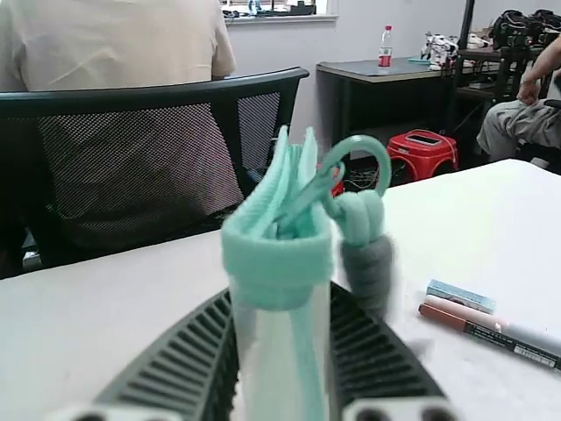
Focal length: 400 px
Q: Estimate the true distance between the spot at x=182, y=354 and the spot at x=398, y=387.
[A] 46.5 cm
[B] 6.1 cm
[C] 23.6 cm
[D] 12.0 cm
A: B
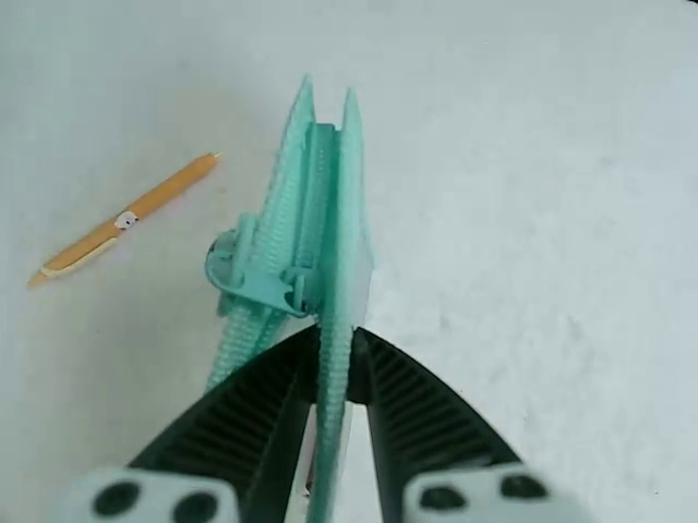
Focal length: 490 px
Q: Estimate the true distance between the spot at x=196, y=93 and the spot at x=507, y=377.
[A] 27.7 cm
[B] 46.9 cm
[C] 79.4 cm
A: A
